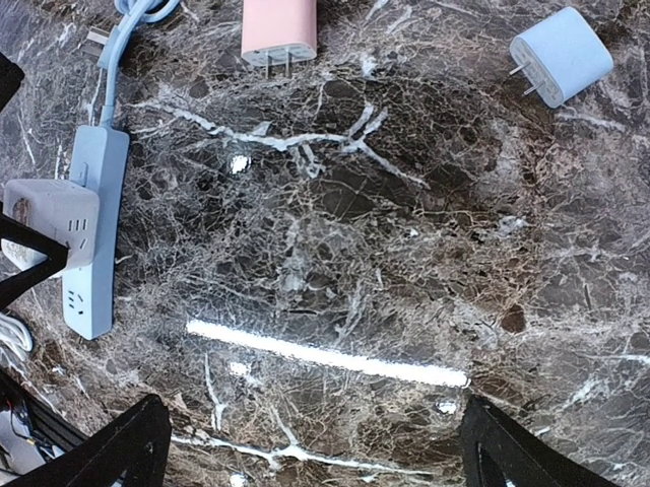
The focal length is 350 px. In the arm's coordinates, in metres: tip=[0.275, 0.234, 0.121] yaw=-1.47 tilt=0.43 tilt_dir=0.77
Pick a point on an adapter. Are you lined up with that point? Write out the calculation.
Adapter: at (561, 55)
Going straight down, the gripper lands at: (368, 312)
Error right in the picture ~ 0.105 m
Error up in the picture ~ 0.141 m
Picture right, in the arm's axes = (cos(yaw), sin(yaw)) = (cos(-1.47), sin(-1.47)) = (0.101, -0.995)
Picture up, in the arm's axes = (-sin(yaw), cos(yaw)) = (0.995, 0.101)
Move = error right * picture right + error up * picture up = 0.105 * (0.101, -0.995) + 0.141 * (0.995, 0.101) = (0.151, -0.090) m
New position = tip + move = (0.275, 0.234) + (0.151, -0.090) = (0.426, 0.144) m
Distance to move = sqrt(0.151**2 + (-0.090)**2) = 0.176 m
Lined up (within 0.02 m)? 0.176 >= 0.02, so no
